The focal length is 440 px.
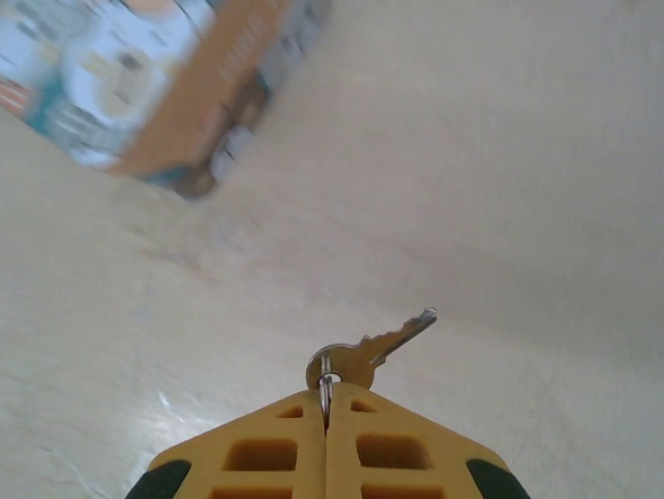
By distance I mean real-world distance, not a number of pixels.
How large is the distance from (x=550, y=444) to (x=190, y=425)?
16.0 centimetres

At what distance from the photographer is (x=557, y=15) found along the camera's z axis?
19.6 centimetres

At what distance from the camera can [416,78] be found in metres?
0.206

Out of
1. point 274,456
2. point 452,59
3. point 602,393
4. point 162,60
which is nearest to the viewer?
point 274,456

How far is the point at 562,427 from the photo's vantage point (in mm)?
180

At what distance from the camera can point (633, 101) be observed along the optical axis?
0.612 feet

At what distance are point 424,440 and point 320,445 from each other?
0.054ft

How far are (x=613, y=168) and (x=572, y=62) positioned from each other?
5.0 cm

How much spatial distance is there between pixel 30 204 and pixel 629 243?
0.297 m

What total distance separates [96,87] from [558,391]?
21.2 centimetres

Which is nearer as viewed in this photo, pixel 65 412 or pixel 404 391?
pixel 404 391

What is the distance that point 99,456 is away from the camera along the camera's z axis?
220 mm

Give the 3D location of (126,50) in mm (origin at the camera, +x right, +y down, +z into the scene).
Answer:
(-72, -70, 153)

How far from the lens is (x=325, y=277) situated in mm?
206

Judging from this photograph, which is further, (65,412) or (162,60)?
(65,412)

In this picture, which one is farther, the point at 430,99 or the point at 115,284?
the point at 115,284

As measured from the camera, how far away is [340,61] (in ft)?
0.705

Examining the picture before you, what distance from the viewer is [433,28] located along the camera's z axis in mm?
207

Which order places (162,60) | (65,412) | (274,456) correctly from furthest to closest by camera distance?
(65,412)
(162,60)
(274,456)

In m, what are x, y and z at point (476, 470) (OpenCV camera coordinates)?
(0.020, 0.031, 0.062)

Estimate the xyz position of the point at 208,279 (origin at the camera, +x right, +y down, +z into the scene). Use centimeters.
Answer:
(-6.1, 1.5, 21.7)

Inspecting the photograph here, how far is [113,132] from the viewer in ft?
0.496

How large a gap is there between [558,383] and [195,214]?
0.596 ft
